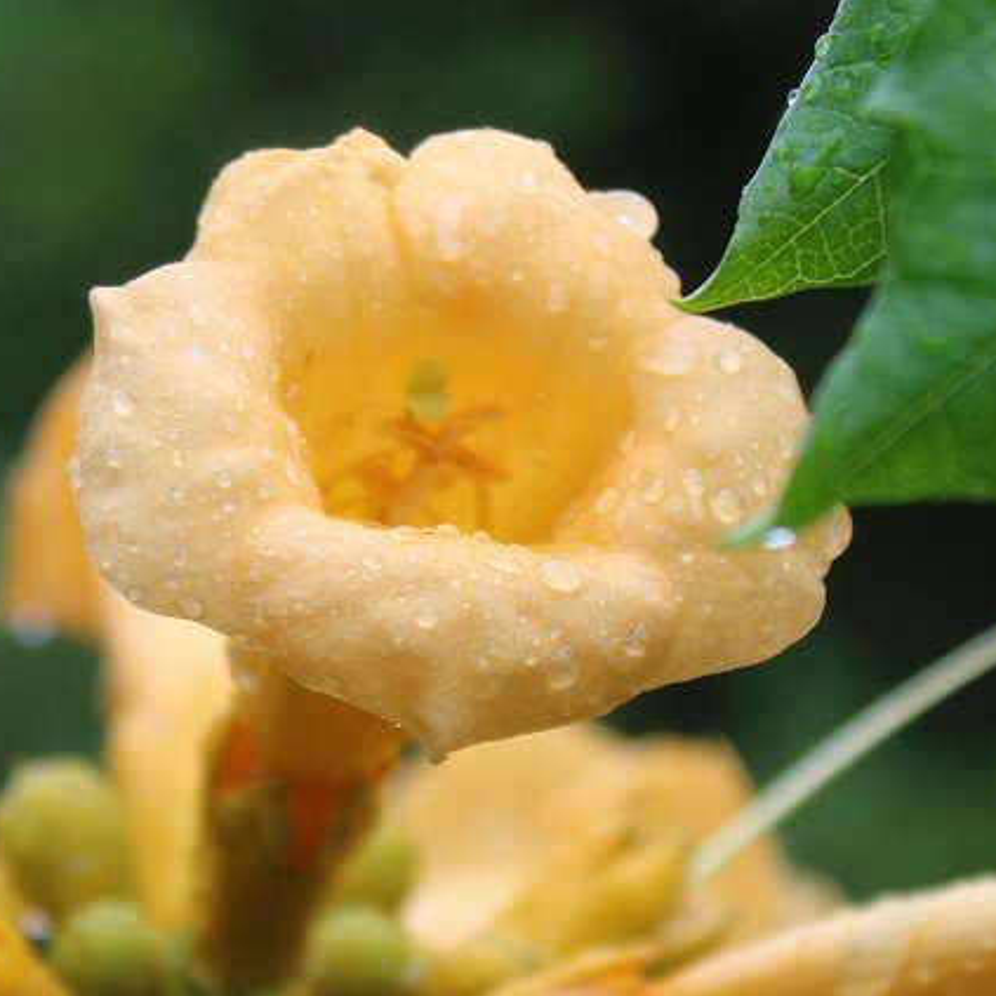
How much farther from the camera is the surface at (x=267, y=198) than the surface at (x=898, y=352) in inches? Around 1.3 inches
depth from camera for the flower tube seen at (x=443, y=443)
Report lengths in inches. Around 9.5 inches
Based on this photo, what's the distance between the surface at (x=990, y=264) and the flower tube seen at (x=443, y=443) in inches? Around 2.1 inches
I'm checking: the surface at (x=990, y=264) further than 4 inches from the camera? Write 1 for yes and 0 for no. 1
